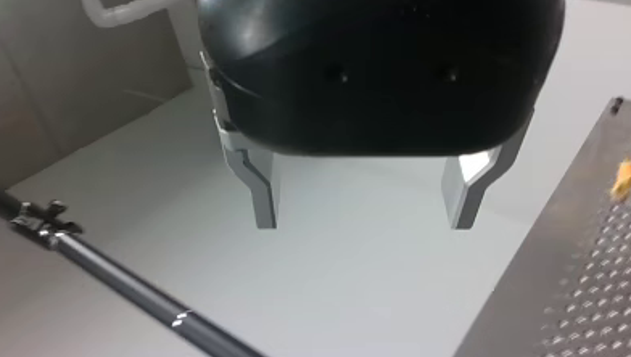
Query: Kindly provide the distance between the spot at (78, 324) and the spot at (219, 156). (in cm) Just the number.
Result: 86
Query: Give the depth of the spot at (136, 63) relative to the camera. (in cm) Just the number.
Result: 241
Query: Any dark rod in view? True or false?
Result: True.
